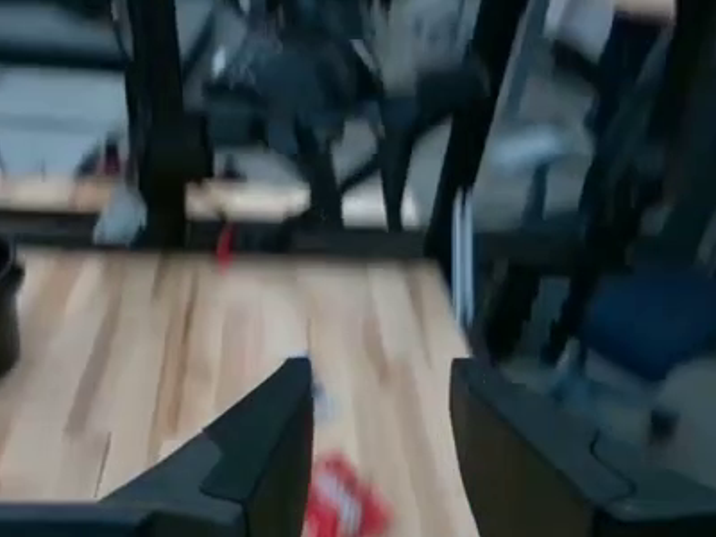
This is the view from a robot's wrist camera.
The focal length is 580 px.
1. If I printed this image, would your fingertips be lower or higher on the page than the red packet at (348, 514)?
higher
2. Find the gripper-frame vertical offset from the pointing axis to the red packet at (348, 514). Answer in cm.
29.0 centimetres down
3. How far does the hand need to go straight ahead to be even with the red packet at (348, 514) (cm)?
28.8 centimetres
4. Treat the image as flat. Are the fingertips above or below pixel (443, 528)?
above
